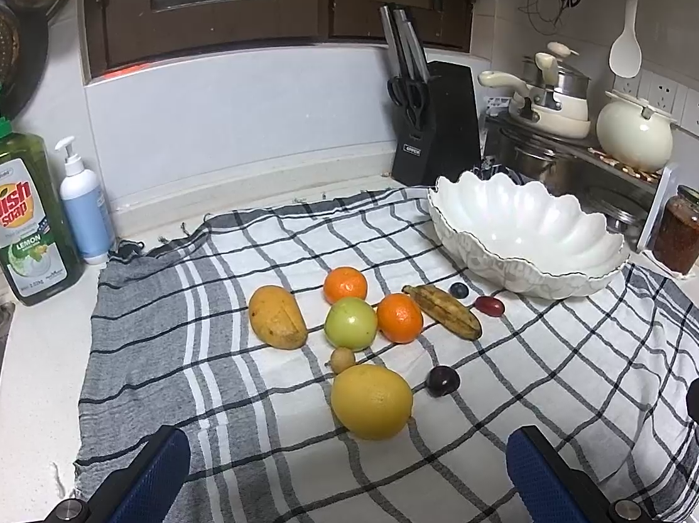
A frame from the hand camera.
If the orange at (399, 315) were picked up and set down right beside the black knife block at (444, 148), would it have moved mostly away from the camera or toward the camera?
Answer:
away from the camera
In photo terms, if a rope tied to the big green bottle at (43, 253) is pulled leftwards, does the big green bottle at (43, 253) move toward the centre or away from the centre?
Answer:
away from the centre
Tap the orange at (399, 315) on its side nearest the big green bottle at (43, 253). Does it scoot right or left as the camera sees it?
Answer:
right
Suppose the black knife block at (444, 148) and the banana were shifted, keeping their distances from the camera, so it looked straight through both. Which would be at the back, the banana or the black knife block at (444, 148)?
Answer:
the black knife block
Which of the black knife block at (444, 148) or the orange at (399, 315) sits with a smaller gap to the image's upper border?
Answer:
the black knife block
